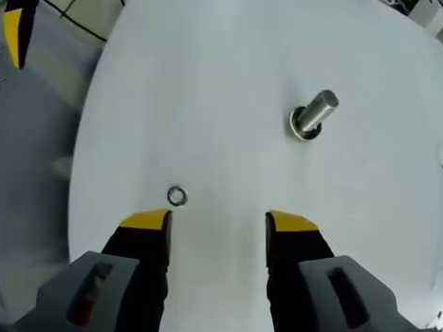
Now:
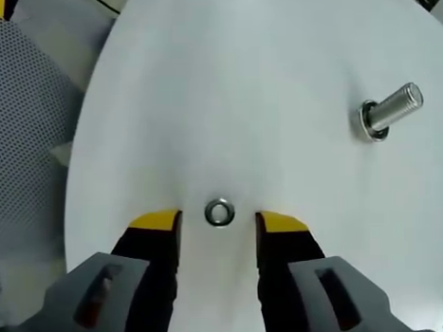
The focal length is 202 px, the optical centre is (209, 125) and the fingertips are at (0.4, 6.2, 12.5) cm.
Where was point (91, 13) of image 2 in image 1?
[81, 45]
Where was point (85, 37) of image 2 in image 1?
[76, 64]
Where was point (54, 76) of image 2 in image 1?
[53, 100]
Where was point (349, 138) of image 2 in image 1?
[284, 139]
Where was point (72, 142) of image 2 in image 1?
[72, 158]
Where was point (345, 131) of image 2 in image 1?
[280, 133]
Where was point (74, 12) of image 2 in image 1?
[68, 45]
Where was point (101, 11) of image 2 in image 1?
[90, 42]
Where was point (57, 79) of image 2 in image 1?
[55, 102]
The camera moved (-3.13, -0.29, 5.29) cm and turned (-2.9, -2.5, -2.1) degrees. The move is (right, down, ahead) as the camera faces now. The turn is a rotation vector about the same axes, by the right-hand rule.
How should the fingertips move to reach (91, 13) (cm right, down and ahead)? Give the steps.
Match in image 1: (81, 45)
Lens distortion: too large to triangulate
Depth by eye ≈ 16.8 cm
Right of the camera ≈ -13.0 cm
Down from the camera ≈ -12.3 cm
From the fingertips = (right, down, depth) - fingertips = (-13.0, -12.3, 16.8) - (0.4, 6.2, 12.5) = (-13.4, -18.5, 4.3) cm
Between the fingers? no
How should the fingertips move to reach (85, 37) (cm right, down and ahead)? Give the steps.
Match in image 1: (76, 64)
Lens distortion: too large to triangulate
Depth by eye ≈ 16.8 cm
Right of the camera ≈ -13.1 cm
Down from the camera ≈ -9.3 cm
From the fingertips = (right, down, depth) - fingertips = (-13.1, -9.3, 16.8) - (0.4, 6.2, 12.5) = (-13.5, -15.5, 4.3) cm
Between the fingers? no
